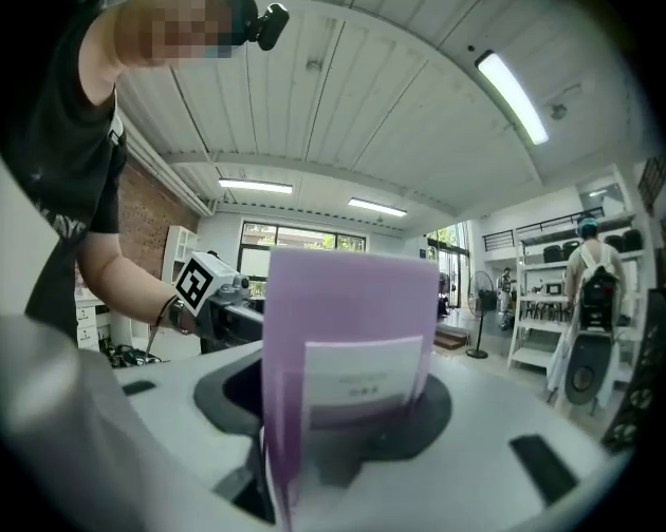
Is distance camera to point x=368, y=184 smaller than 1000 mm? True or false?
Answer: false
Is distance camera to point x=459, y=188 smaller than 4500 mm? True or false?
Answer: true
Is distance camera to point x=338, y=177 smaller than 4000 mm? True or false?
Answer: true
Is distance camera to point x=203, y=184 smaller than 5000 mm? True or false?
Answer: true
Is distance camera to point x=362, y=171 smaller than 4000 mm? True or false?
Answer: true
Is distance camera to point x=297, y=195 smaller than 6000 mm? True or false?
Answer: true
